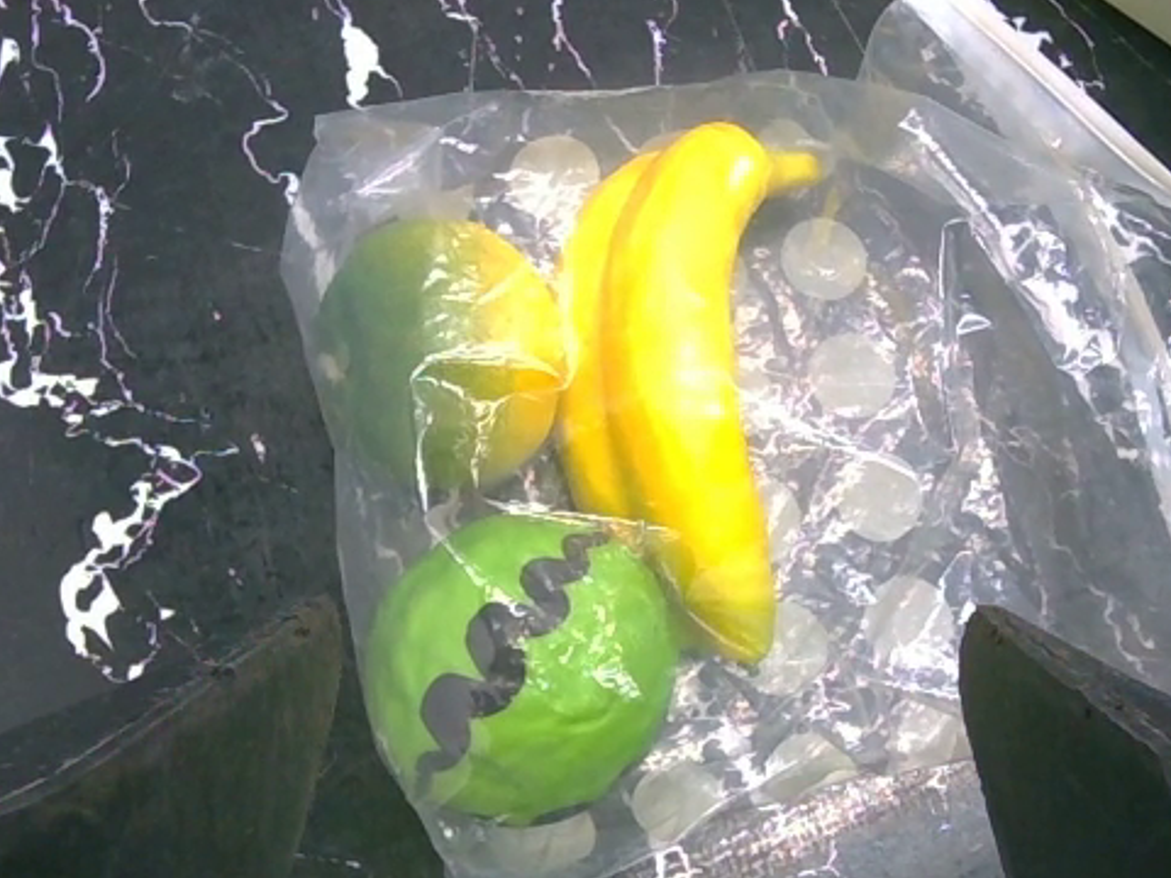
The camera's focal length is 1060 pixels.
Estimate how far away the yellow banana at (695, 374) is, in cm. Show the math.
True size ≈ 13.2 cm
Edge pixels: (673, 586), (722, 123)
Size in pixels = √((722 - 673)² + (586 - 123)²) = 466 px
Depth = focal length × true size / size in pixels = 1060 × 13.2 / 466 = 30.0 cm
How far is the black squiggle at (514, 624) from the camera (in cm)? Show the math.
True size ≈ 6.8 cm
Edge pixels: (417, 773), (573, 534)
Size in pixels = √((573 - 417)² + (773 - 534)²) = 285 px
Depth = focal length × true size / size in pixels = 1060 × 6.8 / 285 = 25.3 cm
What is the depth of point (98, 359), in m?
0.324
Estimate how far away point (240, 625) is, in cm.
31.5
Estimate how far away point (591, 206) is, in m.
0.315
